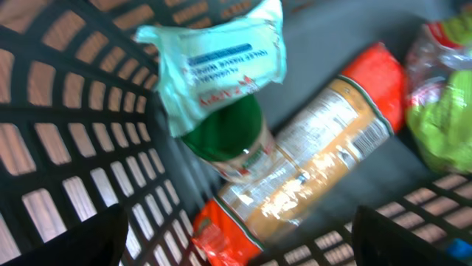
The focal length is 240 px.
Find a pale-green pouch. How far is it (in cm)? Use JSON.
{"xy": [220, 66], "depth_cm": 17.0}
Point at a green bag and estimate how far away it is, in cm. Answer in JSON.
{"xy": [442, 96], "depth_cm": 21.6}
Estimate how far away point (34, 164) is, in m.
0.111
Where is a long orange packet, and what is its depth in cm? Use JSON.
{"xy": [310, 170], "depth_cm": 24.0}
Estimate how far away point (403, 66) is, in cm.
23.9
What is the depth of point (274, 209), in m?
0.236
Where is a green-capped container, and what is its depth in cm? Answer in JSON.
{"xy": [224, 133], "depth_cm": 17.5}
